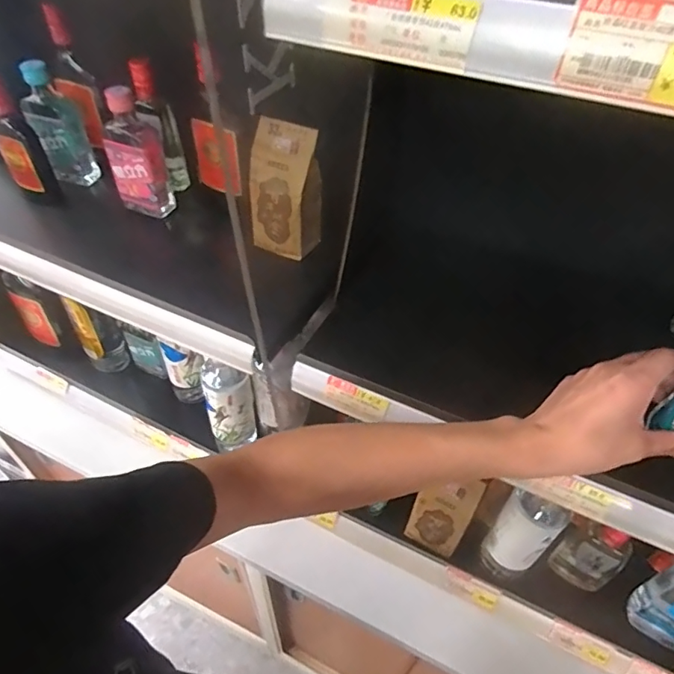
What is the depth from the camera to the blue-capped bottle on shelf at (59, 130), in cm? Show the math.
Opposite edges: (23, 61), (90, 186)
Actual size across the line of sight ≈ 18.8 cm
Size in pixels = √((90 - 23)² + (186 - 61)²) = 142 px
Focal length ≈ 500 px
Distance from the camera = focal length × actual size / size in pixels = 500 × 18.8 / 142 = 66.2 cm
